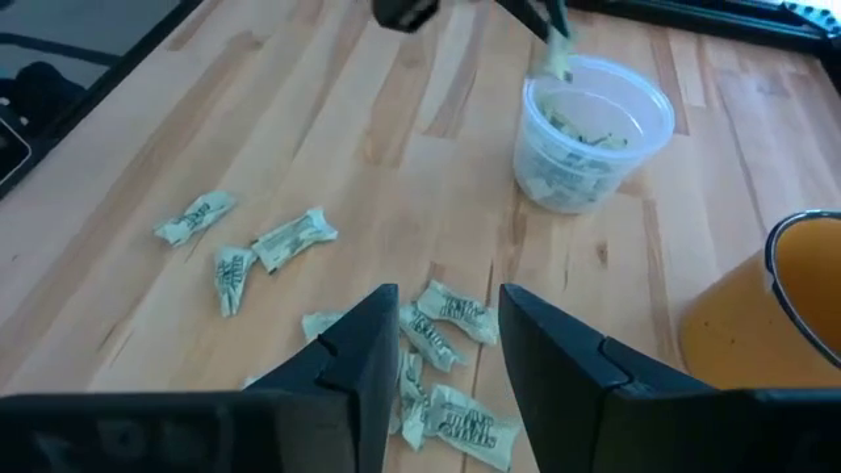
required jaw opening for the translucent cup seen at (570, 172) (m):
0.118
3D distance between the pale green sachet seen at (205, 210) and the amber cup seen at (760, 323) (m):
0.354
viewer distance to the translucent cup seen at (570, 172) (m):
0.298
